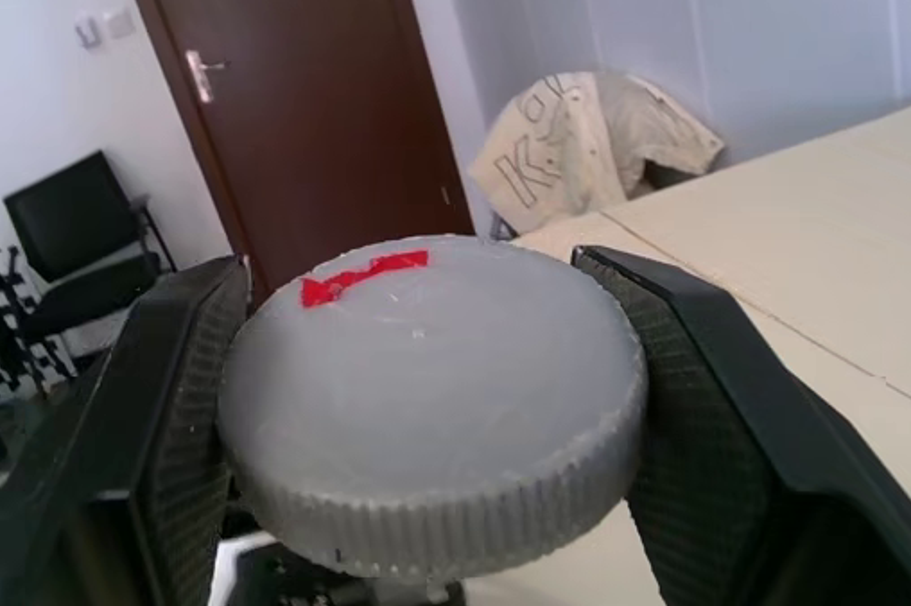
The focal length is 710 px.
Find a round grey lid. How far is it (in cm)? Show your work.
Location: (431, 422)
Opposite edges: (219, 408), (642, 408)
Size in the image = 642 − 219 = 423 px
Actual size ≈ 4.6 cm
Distance from the camera = focal length × actual size / size in the image = 710 × 4.6 / 423 = 7.7 cm
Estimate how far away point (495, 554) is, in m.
0.066
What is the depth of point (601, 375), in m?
0.074
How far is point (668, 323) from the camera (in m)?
0.076
